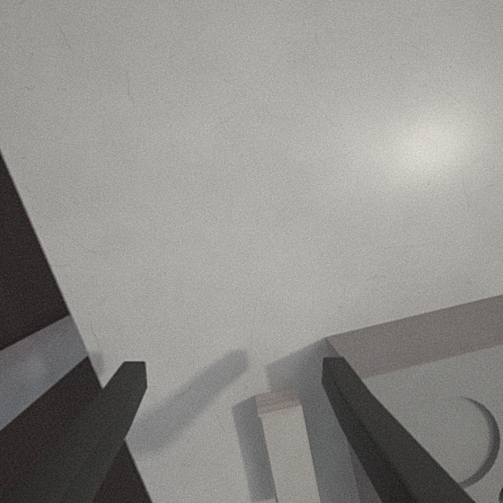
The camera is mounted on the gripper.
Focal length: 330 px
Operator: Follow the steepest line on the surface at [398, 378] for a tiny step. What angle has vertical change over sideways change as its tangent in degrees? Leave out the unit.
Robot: 0
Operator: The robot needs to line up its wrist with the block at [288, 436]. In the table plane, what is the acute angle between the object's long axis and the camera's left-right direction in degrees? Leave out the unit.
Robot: 79
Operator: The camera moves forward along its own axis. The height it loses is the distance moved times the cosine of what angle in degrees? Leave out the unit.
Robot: 5
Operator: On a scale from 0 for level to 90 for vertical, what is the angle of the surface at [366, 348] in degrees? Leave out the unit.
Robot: 90
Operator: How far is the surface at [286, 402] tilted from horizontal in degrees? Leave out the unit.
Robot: 90
